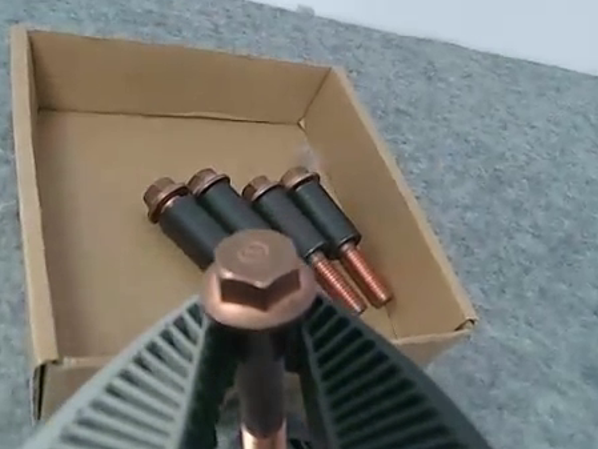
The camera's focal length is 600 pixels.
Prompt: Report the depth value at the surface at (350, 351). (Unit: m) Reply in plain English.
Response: The surface at (350, 351) appears at a camera distance of 0.103 metres.

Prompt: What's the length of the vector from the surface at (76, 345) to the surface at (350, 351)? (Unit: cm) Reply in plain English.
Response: The straight-line distance between the surface at (76, 345) and the surface at (350, 351) is 14.0 centimetres.

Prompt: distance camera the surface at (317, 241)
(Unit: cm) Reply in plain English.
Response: The camera sees the surface at (317, 241) at a depth of 26.1 centimetres.

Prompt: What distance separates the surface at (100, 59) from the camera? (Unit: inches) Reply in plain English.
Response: Relative to the camera, the surface at (100, 59) sits at a depth of 10.7 inches.

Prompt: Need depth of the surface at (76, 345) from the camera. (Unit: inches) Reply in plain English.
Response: In this image, the depth of the surface at (76, 345) is roughly 8.3 inches.

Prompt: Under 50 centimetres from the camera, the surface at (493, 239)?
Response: Yes

